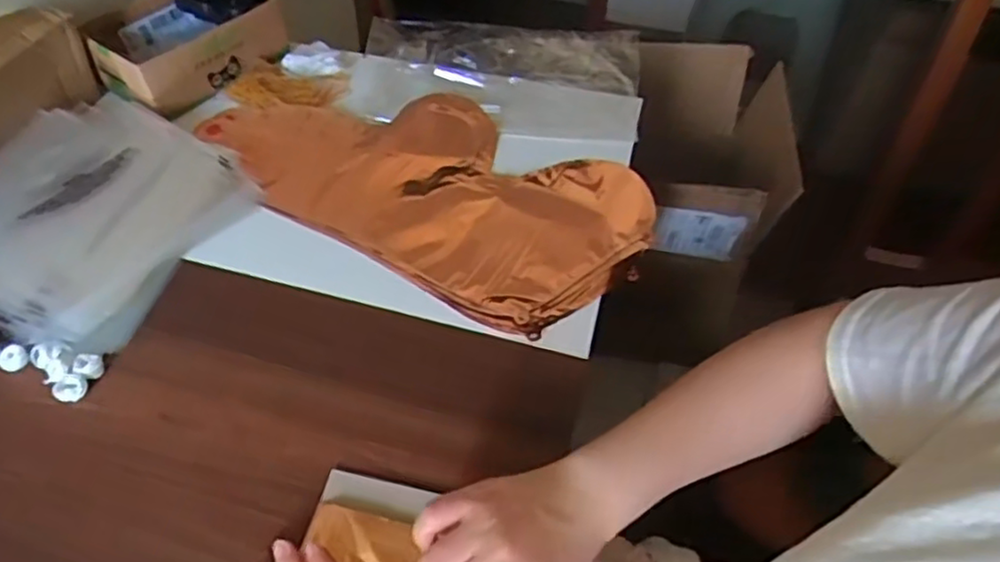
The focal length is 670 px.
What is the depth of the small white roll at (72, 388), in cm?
48.9
